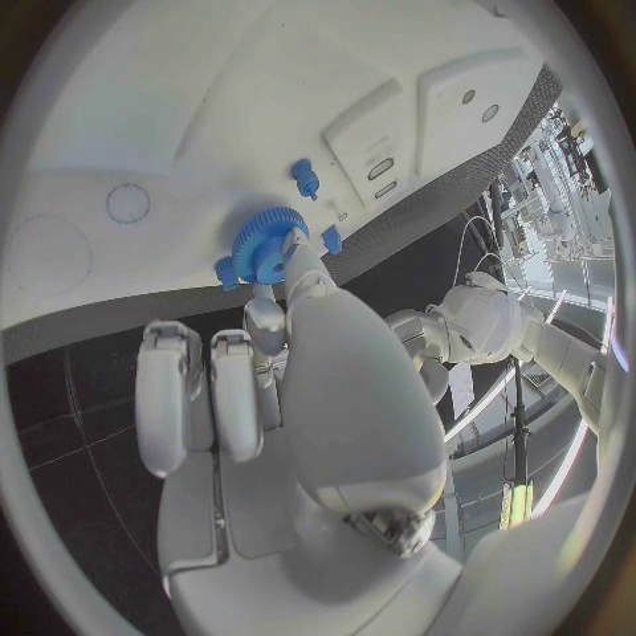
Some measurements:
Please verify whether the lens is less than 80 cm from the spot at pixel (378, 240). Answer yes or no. yes
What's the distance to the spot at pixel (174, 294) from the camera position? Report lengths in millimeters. 162
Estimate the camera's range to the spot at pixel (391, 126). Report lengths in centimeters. 8.3
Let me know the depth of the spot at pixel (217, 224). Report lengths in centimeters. 11.1
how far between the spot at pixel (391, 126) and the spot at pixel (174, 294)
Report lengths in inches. 9.1
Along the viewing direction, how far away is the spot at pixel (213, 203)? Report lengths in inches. 3.6
